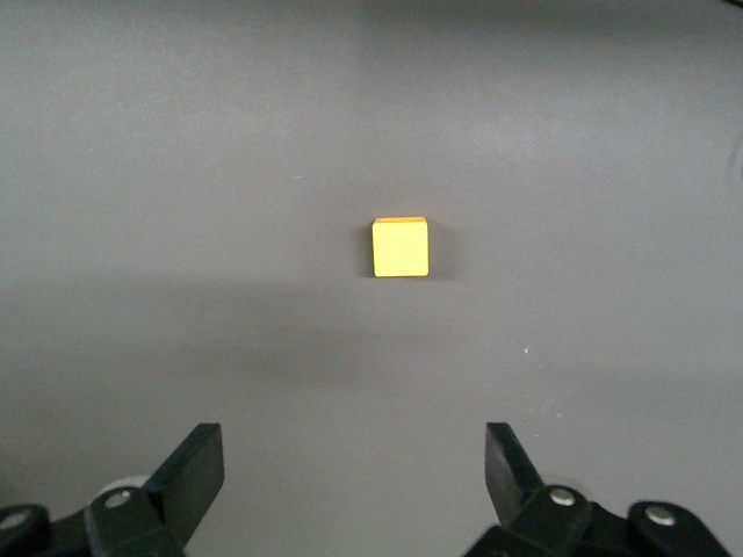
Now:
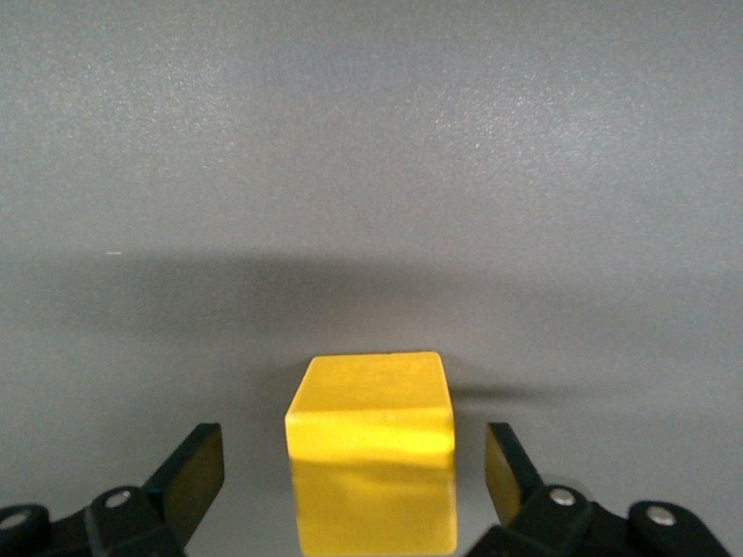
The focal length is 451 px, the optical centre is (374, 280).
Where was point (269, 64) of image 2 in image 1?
[360, 109]
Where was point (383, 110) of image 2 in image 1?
[401, 127]
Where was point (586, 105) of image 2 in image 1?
[475, 125]
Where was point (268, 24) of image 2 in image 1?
[360, 95]
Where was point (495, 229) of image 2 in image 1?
[442, 171]
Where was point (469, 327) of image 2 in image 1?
[432, 209]
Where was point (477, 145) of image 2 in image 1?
[435, 140]
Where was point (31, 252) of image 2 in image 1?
[265, 178]
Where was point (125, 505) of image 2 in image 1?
on the gripper
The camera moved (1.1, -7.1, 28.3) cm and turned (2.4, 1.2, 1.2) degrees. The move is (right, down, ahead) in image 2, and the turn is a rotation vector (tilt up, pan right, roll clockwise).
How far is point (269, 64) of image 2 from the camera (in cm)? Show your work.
Match in image 1: (360, 109)
Lens distortion: small
With the camera's turn undone = (360, 109) rotated by (-2.4, -1.2, -1.2) degrees = (347, 131)
Disparity in x = 347 - 269 = 78 px
Pixels from centre = 347 - 374 = -27 px
Depth = (focal length · move right - pixels from centre · move ahead) / disparity = (451 · 1.1 - (-27) · 28.3) / 78 = (496.1 - (-764.1)) / 78 = 1260.2 / 78 = 16.2 cm
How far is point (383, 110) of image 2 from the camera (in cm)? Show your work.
Match in image 1: (401, 127)
Lens distortion: small
With the camera's turn undone = (401, 127) rotated by (-2.4, -1.2, -1.2) degrees = (388, 147)
Disparity in y = 147 - 110 = 37 px
Pixels from centre = 147 - 280 = -133 px
Depth = (focal length · move down - pixels from centre · move ahead) / disparity = (451 · (-7.1) - (-133) · 28.3) / 37 = (-3202.1 - (-3763.9)) / 37 = 561.8 / 37 = 15.2 cm
